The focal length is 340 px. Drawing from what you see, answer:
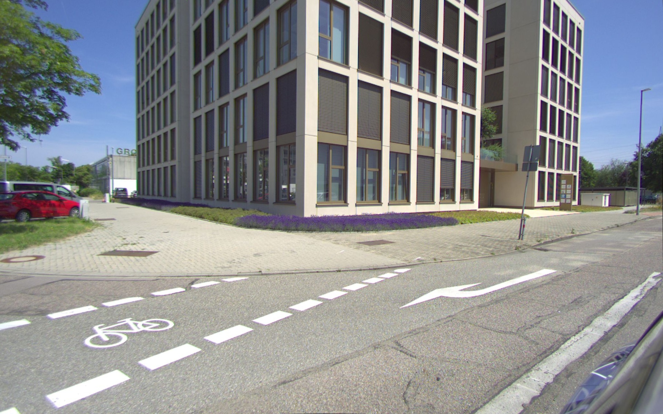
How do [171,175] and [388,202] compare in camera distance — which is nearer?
[388,202]

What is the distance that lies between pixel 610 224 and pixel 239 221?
19.9 metres

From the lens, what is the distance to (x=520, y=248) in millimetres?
11126

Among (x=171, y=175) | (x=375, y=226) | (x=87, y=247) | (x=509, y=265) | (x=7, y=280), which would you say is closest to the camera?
(x=7, y=280)

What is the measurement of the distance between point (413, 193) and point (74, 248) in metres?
17.6

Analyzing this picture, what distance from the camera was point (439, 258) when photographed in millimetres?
9016

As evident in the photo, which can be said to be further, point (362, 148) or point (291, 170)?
point (362, 148)

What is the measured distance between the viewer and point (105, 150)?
2412 inches

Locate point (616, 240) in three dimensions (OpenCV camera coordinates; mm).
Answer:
(10954, 1349, 12954)

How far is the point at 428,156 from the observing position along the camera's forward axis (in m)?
22.9

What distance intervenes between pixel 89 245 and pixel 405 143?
17.3 meters

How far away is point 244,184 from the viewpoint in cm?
2261

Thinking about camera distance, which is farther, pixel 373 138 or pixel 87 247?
pixel 373 138

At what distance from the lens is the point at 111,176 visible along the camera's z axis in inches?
2431

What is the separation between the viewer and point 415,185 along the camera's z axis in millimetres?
21848

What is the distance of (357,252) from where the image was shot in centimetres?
949

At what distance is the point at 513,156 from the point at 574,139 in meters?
11.6

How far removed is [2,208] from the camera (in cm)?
1488

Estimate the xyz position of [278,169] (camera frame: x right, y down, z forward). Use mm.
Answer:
(-2656, -1735, 18695)

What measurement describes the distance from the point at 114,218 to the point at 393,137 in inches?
626

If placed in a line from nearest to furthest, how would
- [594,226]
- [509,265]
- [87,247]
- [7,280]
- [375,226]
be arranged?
1. [7,280]
2. [509,265]
3. [87,247]
4. [375,226]
5. [594,226]

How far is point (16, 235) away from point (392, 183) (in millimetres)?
17443

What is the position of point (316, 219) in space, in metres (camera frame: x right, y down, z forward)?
(-0.41, 0.65, 13.72)
